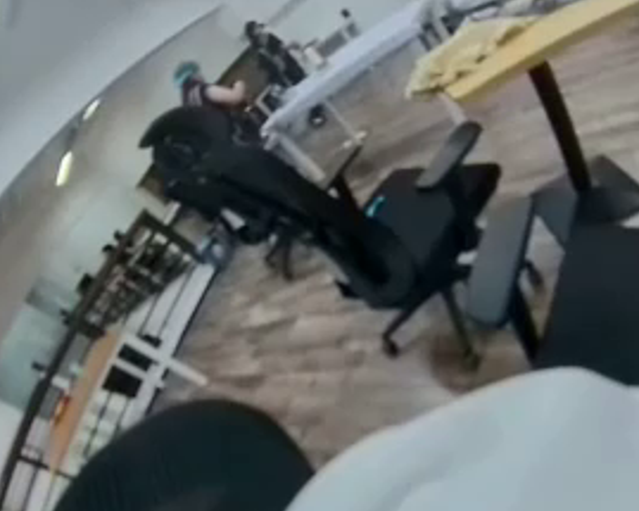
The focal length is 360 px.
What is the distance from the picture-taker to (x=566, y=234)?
119.3 cm

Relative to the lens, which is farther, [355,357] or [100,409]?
[100,409]

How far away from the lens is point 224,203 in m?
2.440

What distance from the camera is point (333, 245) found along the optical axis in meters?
1.050

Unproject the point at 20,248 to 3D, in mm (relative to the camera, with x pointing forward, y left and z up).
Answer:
(6311, 5970, 539)

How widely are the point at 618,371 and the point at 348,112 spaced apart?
170.45 inches

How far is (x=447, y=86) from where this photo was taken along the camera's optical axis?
0.937 metres

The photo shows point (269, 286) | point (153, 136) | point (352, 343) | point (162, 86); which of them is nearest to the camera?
point (153, 136)

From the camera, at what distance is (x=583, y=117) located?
5.287 feet

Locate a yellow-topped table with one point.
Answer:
[535,29]

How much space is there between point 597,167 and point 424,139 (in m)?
1.388

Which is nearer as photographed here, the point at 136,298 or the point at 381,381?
the point at 381,381

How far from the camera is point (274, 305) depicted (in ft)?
8.145

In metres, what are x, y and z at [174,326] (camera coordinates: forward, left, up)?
(3.497, 1.488, -0.665)

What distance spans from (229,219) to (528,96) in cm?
212.1

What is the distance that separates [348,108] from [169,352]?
3455mm

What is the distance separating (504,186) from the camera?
1667 millimetres

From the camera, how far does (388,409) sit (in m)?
1.275
